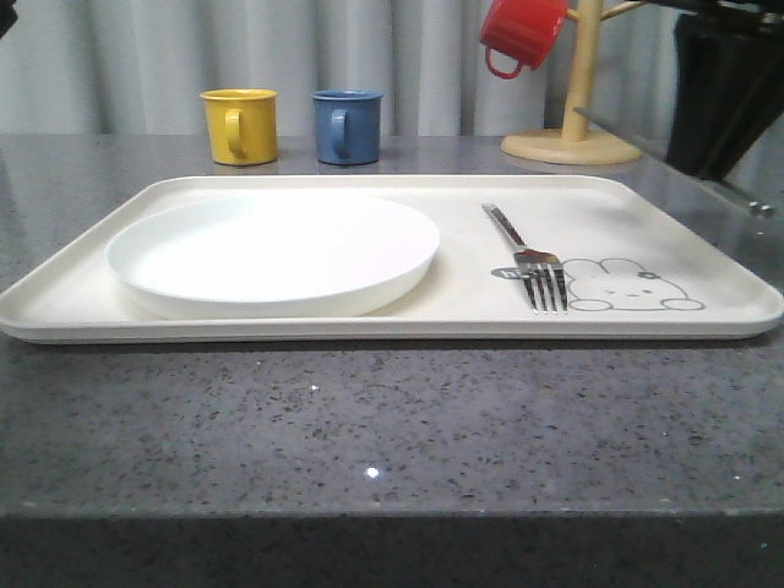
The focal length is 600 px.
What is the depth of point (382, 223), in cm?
40.9
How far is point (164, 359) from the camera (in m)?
0.268
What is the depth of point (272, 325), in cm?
26.5
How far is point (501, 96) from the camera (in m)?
0.764
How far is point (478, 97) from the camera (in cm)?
78.9
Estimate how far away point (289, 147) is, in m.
0.779
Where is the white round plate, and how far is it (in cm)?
(162, 259), 36.4 cm
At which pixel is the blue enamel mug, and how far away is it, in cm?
(347, 119), 59.3 cm
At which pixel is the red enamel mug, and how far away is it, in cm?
(526, 31), 60.8 cm
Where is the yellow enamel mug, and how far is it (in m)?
(241, 120), 0.589 m
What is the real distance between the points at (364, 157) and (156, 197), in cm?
21.9
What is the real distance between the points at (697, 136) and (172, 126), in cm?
66.0
